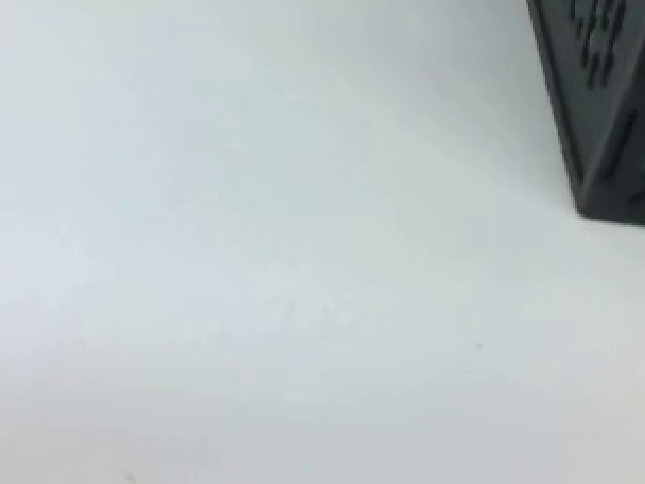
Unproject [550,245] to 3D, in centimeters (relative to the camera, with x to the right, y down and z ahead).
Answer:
(6.7, 0.1, 38.0)

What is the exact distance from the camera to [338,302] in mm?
346

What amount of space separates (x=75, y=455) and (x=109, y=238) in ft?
0.242

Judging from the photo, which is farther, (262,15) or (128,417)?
(262,15)

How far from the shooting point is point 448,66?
442mm

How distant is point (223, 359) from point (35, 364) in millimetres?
47

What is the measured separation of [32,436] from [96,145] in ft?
0.360

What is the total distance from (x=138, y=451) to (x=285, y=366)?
1.81 inches

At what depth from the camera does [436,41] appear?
0.454 metres

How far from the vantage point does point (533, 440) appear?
0.322 m

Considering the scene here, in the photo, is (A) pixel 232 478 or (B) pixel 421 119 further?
(B) pixel 421 119

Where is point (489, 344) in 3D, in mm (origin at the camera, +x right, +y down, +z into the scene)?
(44, 27, 344)

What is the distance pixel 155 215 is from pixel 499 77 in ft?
0.477

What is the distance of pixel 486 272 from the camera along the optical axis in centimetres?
36.5

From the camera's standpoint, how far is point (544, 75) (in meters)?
0.450

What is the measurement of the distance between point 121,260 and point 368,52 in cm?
13.9

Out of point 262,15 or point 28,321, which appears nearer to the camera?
point 28,321

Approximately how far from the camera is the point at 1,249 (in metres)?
0.339

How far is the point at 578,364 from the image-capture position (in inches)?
13.57

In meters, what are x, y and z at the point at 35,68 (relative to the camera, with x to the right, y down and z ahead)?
(-0.091, -0.055, 0.400)

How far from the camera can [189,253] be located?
0.351m
